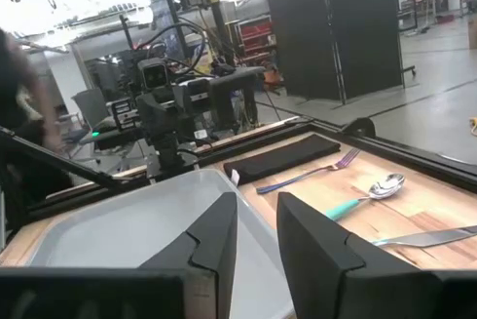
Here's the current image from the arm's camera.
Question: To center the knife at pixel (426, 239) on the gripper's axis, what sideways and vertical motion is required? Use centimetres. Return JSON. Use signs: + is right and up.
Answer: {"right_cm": 21.5, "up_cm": -16.3}

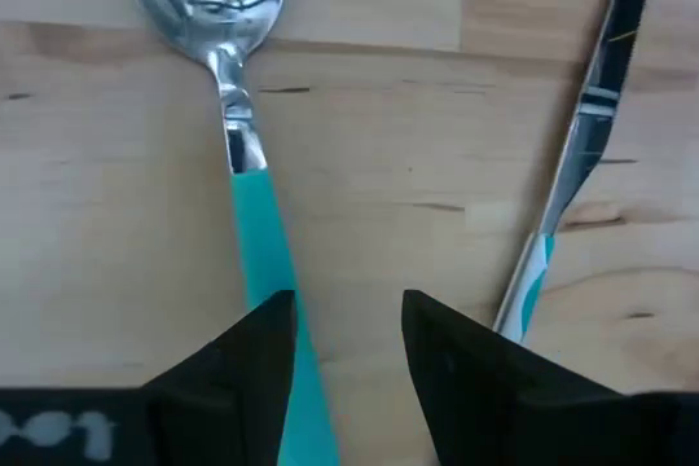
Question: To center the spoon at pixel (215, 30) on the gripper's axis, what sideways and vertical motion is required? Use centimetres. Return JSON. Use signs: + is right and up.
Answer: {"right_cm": -3.4, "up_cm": 6.8}

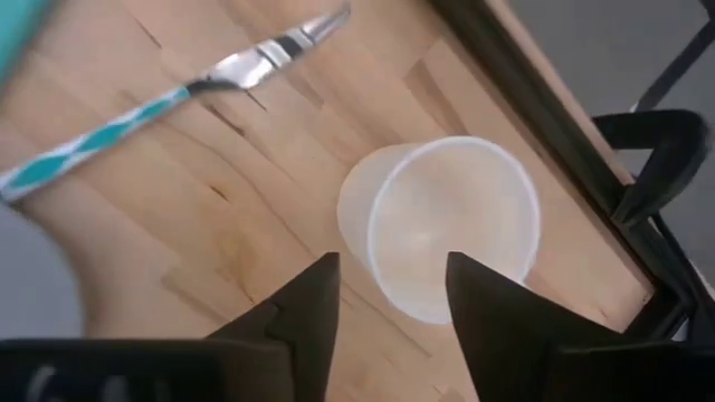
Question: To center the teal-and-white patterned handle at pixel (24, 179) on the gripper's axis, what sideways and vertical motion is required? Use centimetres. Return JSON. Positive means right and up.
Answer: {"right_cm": -18.6, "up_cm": 0.1}

